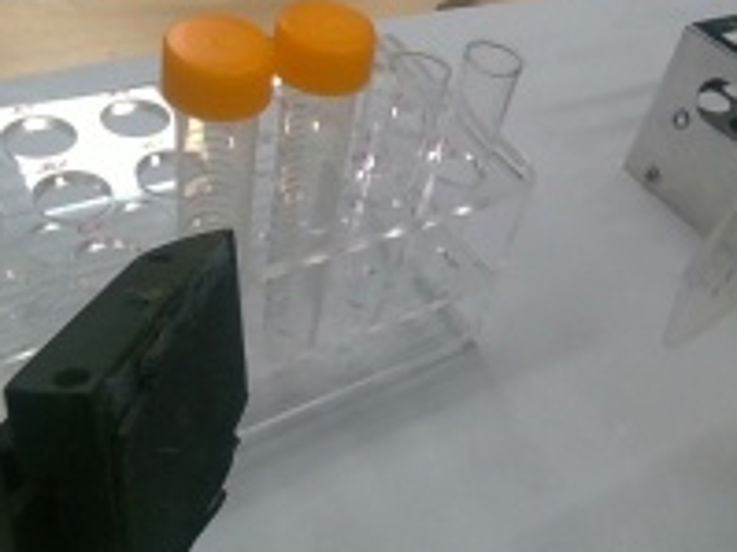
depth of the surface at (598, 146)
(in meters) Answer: 0.37 metres
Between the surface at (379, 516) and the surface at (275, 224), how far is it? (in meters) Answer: 0.09 metres
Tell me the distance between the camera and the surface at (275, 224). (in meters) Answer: 0.20 metres
